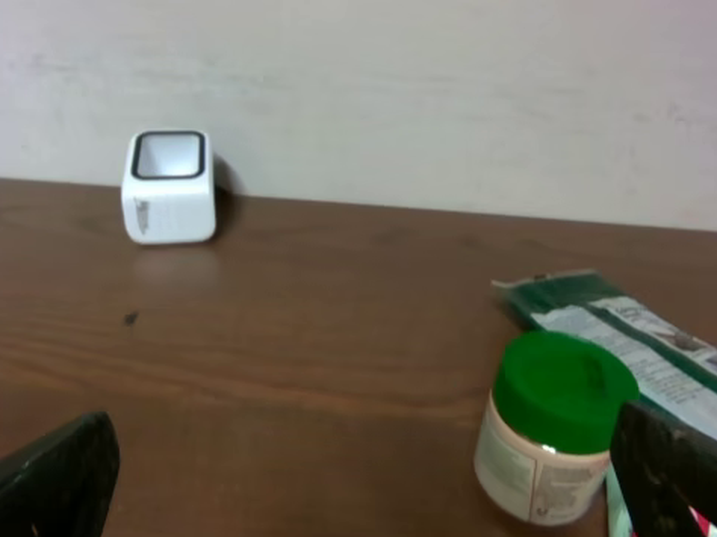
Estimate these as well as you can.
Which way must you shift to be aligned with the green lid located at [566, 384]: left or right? Right.
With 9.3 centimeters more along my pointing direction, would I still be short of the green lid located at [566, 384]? Yes.
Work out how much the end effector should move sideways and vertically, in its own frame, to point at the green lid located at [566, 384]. Right 10.0 centimeters; down 7.6 centimeters.
